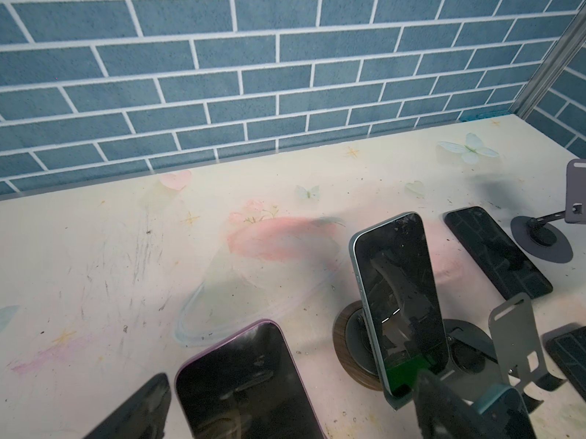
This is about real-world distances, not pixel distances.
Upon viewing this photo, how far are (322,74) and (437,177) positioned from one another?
0.274 metres

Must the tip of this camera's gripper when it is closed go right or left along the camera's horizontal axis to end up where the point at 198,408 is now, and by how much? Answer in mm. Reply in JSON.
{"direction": "left", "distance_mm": 54}

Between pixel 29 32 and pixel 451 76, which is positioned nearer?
pixel 29 32

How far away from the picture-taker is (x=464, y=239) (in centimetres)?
37.4

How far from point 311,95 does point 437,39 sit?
243 mm

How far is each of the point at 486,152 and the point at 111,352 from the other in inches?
28.01

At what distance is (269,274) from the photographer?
332 mm

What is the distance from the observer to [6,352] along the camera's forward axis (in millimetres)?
258

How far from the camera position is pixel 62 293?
0.303 meters

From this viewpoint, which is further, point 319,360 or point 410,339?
point 319,360

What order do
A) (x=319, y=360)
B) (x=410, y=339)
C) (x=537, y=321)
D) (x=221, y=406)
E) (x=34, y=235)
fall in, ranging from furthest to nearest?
(x=34, y=235)
(x=537, y=321)
(x=319, y=360)
(x=410, y=339)
(x=221, y=406)

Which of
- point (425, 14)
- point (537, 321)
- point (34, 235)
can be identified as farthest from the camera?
point (425, 14)

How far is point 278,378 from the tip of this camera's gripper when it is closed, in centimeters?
7.7

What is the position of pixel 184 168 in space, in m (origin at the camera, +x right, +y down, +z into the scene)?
(-0.212, -0.090, 0.486)

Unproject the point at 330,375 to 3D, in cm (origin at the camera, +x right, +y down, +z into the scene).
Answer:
(4.0, 15.9, 25.6)

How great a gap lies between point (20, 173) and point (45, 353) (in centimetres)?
31.8

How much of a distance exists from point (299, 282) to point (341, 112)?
0.354 meters

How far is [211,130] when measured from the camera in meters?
0.464

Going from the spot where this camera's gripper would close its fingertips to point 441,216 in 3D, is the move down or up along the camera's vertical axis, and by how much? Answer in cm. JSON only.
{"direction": "up", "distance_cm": 6.0}

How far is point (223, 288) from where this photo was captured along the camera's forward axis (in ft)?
1.035

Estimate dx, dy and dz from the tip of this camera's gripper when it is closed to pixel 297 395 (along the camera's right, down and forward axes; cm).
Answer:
(0.5, 5.2, 6.7)

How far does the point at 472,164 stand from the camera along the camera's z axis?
0.502 metres

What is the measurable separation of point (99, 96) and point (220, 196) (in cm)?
21.6

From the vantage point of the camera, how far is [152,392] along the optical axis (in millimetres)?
74

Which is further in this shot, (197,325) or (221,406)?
(197,325)

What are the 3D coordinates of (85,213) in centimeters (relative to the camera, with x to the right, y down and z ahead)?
(-32.7, -0.9, 38.5)

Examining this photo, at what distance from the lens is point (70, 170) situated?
43.6cm
